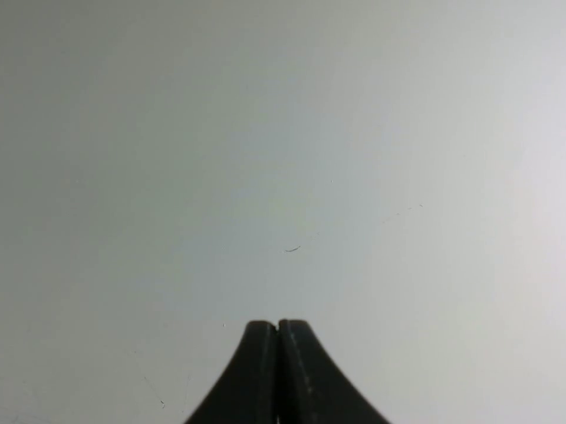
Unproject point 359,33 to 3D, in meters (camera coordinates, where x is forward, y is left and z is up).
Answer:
(0.887, -0.125, 0.291)

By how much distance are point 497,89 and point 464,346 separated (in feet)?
1.323

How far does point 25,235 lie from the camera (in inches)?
35.75

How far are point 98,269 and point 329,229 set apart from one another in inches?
15.54

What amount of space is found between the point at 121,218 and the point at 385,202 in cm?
44.0

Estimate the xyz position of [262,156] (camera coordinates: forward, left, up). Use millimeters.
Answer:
(883, 34, 91)

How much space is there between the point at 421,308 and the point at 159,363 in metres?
0.432

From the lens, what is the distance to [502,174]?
84.6cm

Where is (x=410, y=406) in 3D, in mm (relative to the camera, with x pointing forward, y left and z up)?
(814, -191, -294)

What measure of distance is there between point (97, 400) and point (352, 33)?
74.2 centimetres

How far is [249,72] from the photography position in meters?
0.895

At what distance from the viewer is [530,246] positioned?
831mm

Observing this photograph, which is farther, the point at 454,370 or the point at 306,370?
the point at 454,370

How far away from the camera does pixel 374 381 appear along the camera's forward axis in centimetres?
82.5

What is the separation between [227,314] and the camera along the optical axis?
86.8cm

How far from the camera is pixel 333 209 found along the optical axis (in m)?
0.864

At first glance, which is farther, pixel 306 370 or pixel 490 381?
pixel 490 381

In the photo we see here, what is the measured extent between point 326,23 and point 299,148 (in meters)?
0.211

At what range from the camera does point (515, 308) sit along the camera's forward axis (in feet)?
2.697

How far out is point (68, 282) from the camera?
0.900 m

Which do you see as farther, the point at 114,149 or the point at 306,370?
the point at 114,149
